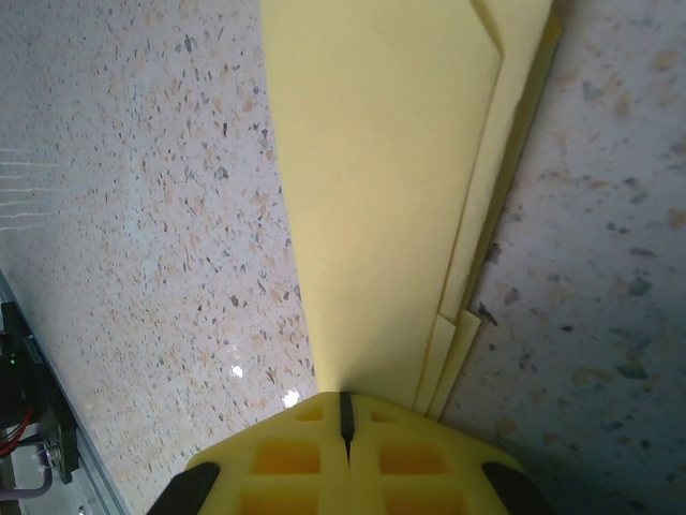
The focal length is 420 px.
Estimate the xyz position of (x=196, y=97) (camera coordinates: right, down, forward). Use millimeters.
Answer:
(-43, -47, 120)

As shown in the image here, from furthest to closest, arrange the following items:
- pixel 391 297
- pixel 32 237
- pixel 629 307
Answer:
pixel 32 237, pixel 391 297, pixel 629 307

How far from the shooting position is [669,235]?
0.05 m

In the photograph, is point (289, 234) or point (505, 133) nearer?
point (505, 133)

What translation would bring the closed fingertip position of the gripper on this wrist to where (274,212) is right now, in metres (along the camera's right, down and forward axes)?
(-0.019, -0.047, 0.011)

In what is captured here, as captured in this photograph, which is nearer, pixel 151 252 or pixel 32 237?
pixel 151 252

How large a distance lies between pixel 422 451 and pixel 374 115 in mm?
58

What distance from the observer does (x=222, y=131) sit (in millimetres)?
114

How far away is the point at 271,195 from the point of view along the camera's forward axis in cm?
10.3

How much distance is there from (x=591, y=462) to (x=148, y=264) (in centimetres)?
15.7

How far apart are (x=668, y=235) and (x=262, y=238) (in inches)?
3.33

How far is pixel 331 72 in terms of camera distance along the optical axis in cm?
7.9

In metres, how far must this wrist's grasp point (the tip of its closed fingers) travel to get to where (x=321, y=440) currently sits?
0.03

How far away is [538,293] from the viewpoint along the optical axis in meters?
0.06

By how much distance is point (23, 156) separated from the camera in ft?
0.95

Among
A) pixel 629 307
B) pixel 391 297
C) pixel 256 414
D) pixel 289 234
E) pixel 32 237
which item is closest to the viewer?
pixel 629 307

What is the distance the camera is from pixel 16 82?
0.874 feet

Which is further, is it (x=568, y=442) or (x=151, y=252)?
(x=151, y=252)

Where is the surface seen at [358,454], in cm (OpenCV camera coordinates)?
(0.2, 2.9, 6.4)

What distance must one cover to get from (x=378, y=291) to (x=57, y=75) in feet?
0.72

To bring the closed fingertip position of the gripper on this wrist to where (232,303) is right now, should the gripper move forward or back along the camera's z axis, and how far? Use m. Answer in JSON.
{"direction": "forward", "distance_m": 0.032}

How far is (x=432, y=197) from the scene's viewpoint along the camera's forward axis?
0.228 ft

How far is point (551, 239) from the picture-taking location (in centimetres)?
6.0

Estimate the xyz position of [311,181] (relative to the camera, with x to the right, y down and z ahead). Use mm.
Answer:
(-7, -17, 88)

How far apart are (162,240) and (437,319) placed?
0.12 m

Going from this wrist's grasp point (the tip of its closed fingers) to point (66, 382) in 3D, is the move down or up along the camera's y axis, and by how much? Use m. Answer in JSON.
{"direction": "down", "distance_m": 0.056}

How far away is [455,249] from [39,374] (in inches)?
15.77
